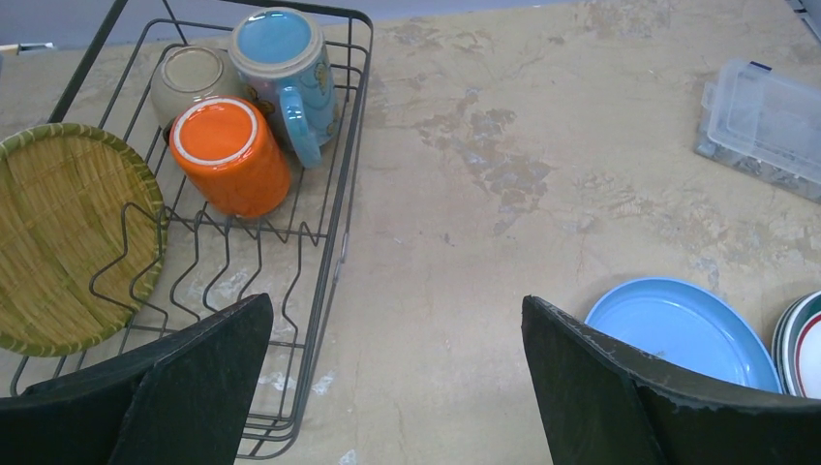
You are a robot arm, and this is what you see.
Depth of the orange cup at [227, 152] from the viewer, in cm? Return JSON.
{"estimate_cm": 35.2}
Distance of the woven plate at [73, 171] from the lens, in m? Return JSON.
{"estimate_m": 0.324}
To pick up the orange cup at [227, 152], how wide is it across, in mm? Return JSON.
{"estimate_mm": 80}
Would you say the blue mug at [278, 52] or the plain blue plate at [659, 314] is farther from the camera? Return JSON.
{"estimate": "plain blue plate"}
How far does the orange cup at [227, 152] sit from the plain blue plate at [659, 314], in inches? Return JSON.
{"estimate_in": 17.7}
